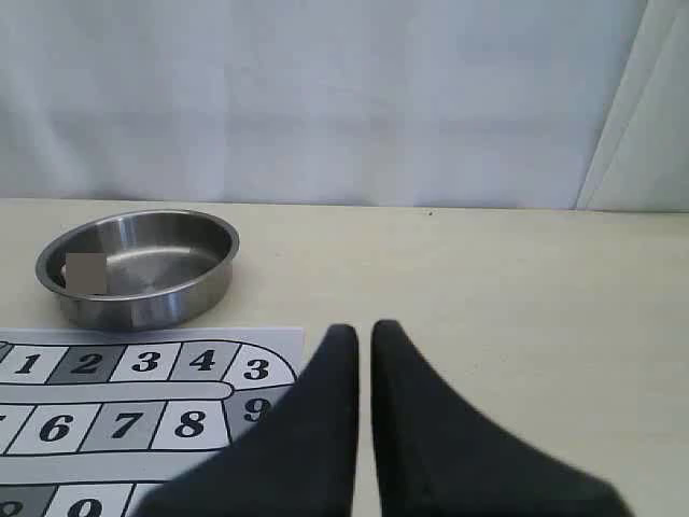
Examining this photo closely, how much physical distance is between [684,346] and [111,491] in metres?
0.46

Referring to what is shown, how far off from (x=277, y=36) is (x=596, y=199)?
458mm

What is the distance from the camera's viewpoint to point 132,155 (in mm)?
699

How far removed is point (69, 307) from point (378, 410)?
16.50 inches

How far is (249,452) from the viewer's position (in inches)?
2.62

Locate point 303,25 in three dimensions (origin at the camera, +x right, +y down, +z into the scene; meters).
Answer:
(-0.047, -0.244, 0.613)

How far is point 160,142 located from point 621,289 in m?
0.57

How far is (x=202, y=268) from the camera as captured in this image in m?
0.56

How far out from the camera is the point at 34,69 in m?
0.65

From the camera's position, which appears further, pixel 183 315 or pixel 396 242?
pixel 396 242

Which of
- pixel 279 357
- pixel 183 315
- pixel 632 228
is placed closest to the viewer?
pixel 279 357

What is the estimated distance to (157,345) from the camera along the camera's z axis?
0.45 metres

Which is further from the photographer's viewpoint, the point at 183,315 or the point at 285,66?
the point at 285,66

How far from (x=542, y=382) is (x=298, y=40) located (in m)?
0.45

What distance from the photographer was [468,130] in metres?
0.67

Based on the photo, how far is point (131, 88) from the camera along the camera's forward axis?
2.150 feet

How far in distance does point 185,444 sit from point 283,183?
412mm

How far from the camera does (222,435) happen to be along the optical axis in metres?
0.37

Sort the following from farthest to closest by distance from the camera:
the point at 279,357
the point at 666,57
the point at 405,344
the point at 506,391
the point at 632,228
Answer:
the point at 632,228, the point at 666,57, the point at 279,357, the point at 506,391, the point at 405,344

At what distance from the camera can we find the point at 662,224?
68.3 centimetres

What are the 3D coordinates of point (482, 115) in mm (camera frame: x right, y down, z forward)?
(172, -151, 659)

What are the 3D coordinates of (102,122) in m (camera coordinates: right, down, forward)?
(-0.305, -0.147, 0.678)

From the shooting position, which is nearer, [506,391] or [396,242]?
[506,391]
